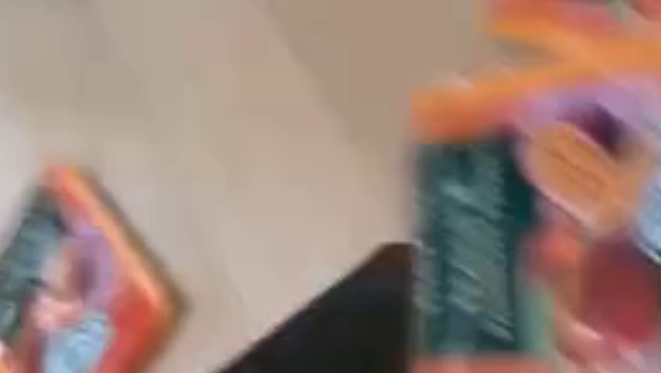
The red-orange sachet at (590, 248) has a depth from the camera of 145 millimetres.
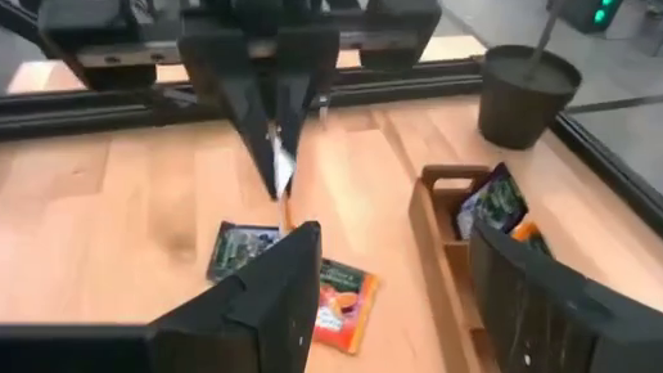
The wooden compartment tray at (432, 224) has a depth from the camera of 373 millimetres.
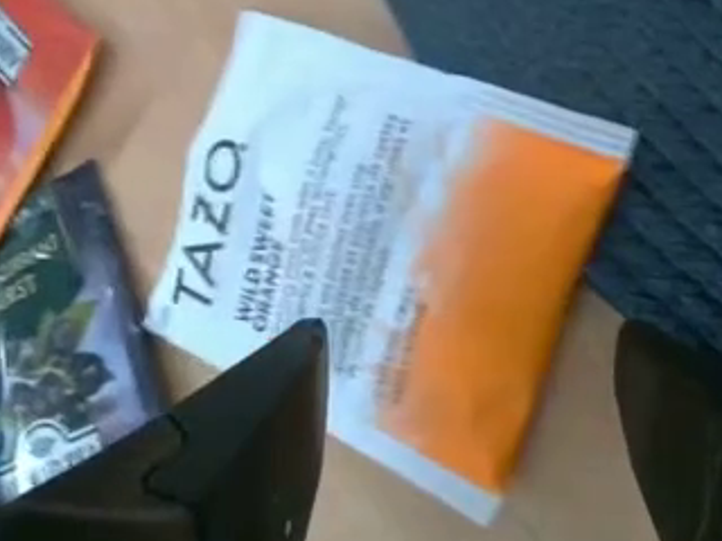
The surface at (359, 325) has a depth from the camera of 129 millimetres.
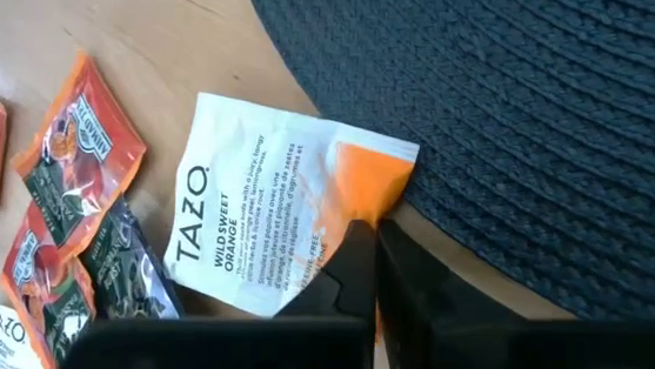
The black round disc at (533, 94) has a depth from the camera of 88 millimetres.
